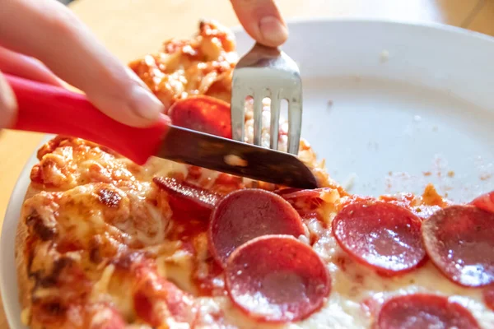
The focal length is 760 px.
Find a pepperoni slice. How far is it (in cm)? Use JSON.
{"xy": [277, 279], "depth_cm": 33.0}
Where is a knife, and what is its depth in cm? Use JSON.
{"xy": [151, 138], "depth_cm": 34.8}
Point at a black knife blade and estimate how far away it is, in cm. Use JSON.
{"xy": [235, 158], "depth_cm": 35.9}
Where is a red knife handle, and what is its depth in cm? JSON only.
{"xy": [81, 120], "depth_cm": 33.9}
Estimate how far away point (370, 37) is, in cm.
51.0
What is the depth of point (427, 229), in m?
0.343
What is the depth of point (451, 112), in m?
0.475
